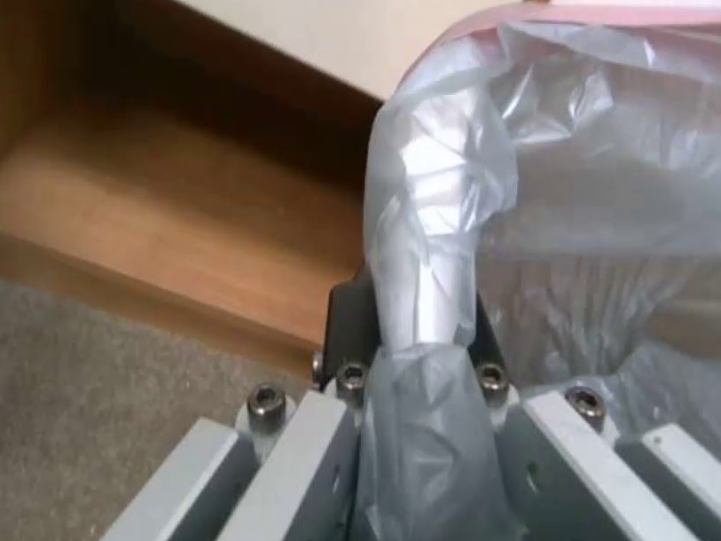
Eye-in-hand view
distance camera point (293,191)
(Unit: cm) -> 52.6cm from the camera.
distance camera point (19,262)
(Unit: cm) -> The depth is 40.0cm.
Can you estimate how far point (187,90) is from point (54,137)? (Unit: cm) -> They're about 16.4cm apart.
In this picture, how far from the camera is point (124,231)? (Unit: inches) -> Somewhere near 16.2in.
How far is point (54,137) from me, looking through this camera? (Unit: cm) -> That's 43.6cm.
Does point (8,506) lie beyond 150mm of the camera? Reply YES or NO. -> YES.
